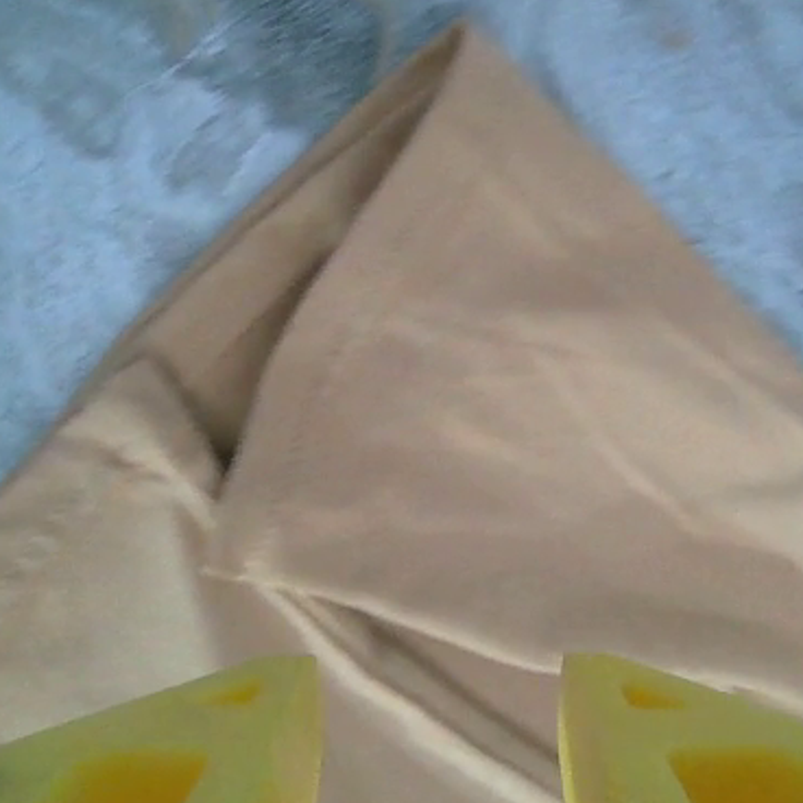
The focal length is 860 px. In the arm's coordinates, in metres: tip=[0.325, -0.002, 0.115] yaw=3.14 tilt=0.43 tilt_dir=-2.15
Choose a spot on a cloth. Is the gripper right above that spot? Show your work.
Cloth: pixel (452, 430)
Going straight down, the gripper lands at: (328, 497)
Offset right in the image ≈ 0.029 m
Offset up in the image ≈ 0.014 m
Image right, in the arm's axes = (cos(yaw), sin(yaw)) = (cos(3.14), sin(3.14)) = (-1.000, 0.002)
Image up, in the arm's axes = (-sin(yaw), cos(yaw)) = (-0.002, -1.000)
Move = offset right · image right + offset up · image up = 0.029 · (-1.000, 0.002) + 0.014 · (-0.002, -1.000) = (-0.029, -0.014) m
Target = tip + move = (0.325, -0.002) + (-0.029, -0.014) = (0.296, -0.016) m
Length of the move = √((-0.029)² + (-0.014)²) = 0.032 m
Lined up (within 0.02 m)? 0.032 ≥ 0.02, so no
